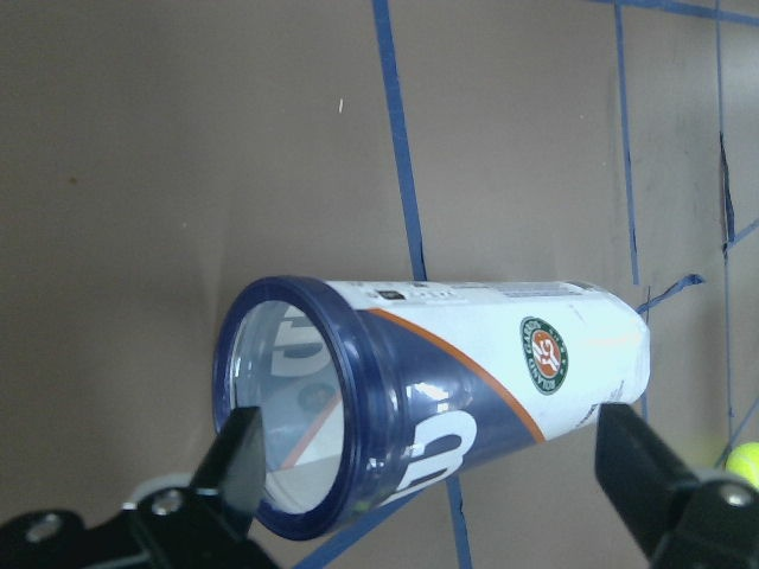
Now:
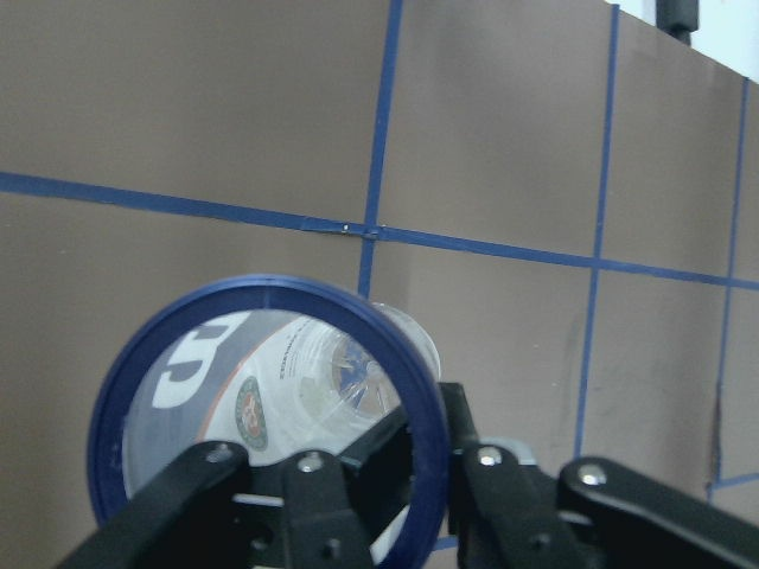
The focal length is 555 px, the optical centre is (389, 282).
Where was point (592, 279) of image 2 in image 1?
[616, 19]
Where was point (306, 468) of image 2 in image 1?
moved
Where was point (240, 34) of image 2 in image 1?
out of view
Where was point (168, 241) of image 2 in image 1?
out of view
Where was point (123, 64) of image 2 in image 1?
out of view
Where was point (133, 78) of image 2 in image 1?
out of view
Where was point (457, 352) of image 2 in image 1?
[510, 138]
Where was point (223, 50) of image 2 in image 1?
out of view
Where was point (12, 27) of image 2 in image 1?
out of view
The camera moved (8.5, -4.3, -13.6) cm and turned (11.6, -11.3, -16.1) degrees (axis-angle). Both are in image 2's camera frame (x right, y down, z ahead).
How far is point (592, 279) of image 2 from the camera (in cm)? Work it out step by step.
Same point in image 1: (616, 19)
Lens distortion: small
Corrected for the turn = (616, 19) rotated by (-11.6, 11.3, 16.1) degrees = (791, 213)
Shift in x = 791 − 592 = 199 px
Pixels from centre = 791 − 389 = 402 px
Depth = (focal length × move right − pixels from centre × move ahead) / shift = (555 × 8.5 − 402 × (-13.6)) / 199 = (4717.5 − (-5467.2)) / 199 = 10184.7 / 199 = 51.2 cm
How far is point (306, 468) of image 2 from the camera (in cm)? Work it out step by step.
Same point in image 1: it moved, so can't triangulate
Depth by eye ≈ 11.1 cm
